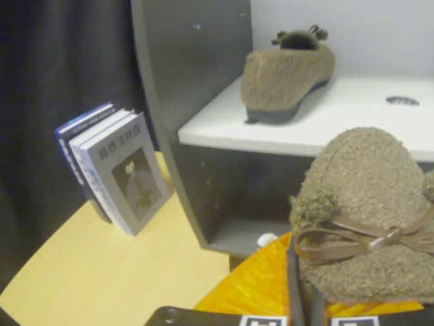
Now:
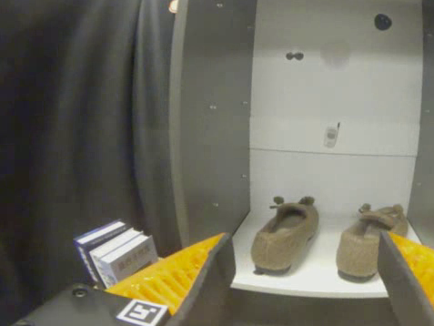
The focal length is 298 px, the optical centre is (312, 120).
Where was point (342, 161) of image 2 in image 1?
[361, 0]
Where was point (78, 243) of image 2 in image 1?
[58, 135]
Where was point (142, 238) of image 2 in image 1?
[131, 117]
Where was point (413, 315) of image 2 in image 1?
on the gripper
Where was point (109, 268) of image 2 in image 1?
[87, 157]
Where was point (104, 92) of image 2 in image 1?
out of view
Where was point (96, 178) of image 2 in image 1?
[95, 73]
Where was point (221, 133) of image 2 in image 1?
out of view
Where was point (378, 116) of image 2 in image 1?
out of view
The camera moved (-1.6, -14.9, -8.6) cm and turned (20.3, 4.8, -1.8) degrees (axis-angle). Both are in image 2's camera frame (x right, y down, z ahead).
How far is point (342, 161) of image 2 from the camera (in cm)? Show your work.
Same point in image 1: (361, 0)
Lens distortion: too large to triangulate
Estimated depth ≈ 60.2 cm
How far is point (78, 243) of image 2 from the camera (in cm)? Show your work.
Same point in image 1: (58, 135)
Lens distortion: too large to triangulate
Estimated depth ≈ 41.9 cm
